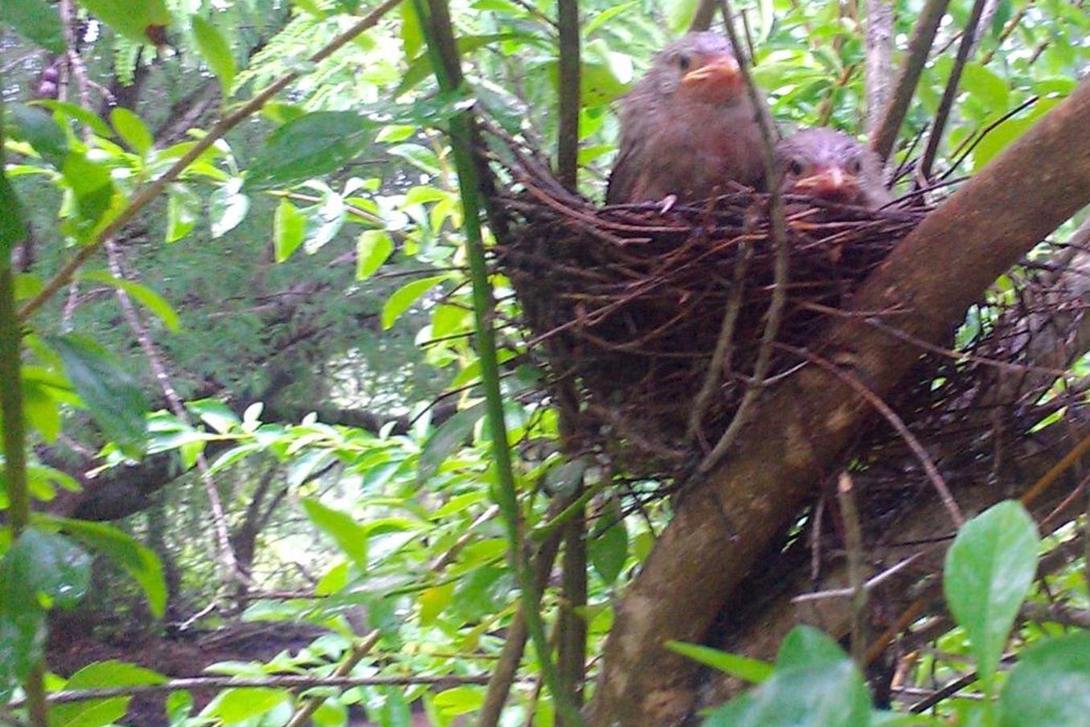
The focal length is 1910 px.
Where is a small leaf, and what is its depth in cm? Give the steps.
Pixel: (991, 579)
Edges: (985, 685), (1003, 502)
Apparent size = √((1003 − 985)² + (685 − 502)²) = 184 px
True size ≈ 5.8 cm
Distance from the camera = focal length × true size / apparent size = 1910 × 5.8 / 184 = 60.2 cm
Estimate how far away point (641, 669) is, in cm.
89.5
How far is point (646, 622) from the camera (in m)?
0.895
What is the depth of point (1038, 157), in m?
0.820
